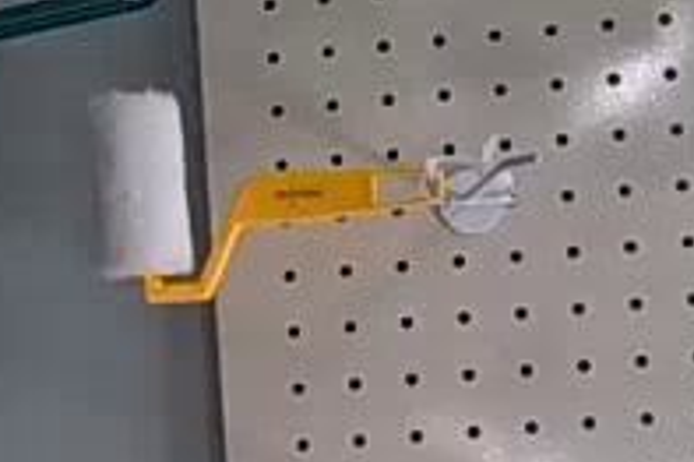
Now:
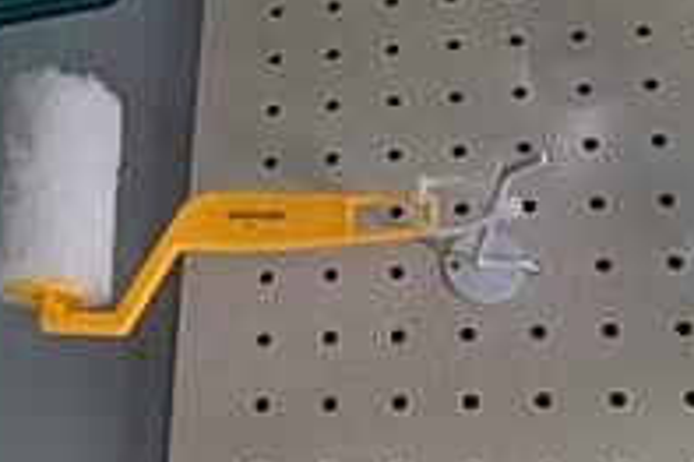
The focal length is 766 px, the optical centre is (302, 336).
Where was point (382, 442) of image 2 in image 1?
[395, 355]
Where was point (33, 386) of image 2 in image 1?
[83, 322]
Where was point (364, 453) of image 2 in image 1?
[382, 365]
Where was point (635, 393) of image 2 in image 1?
[592, 302]
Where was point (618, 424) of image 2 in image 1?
[578, 329]
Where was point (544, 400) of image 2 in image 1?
[521, 312]
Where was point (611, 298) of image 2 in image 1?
[573, 223]
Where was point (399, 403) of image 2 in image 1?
[407, 323]
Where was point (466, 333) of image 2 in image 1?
[458, 260]
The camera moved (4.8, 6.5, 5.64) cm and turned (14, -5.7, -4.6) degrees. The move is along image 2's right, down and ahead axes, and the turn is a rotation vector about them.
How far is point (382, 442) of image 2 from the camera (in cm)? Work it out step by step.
Match in image 1: (395, 355)
Lens distortion: small
Without the rotation = (395, 355) rotated by (-14, 5.7, 4.6) degrees = (469, 560)
Parallax in y = 560 − 442 = 118 px
Pixels from centre = 560 − 336 = 224 px
Depth = (focal length × move down − pixels from centre × move ahead) / parallax = (766 × 6.5 − 224 × 5.64) / 118 = (4979 − 1263.36) / 118 = 3715.64 / 118 = 31.5 cm
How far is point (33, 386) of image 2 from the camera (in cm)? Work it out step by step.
Match in image 1: (83, 322)
Lens distortion: small
Without the rotation = (83, 322) rotated by (-14, 5.7, 4.6) degrees = (154, 495)
Parallax in x = 154 − 33 = 121 px
Pixels from centre = 154 − 302 = -148 px
Depth = (focal length × move right − pixels from centre × move ahead) / parallax = (766 × 4.8 − (-148) × 5.64) / 121 = (3676.8 − (-834.72)) / 121 = 4511.52 / 121 = 37.3 cm
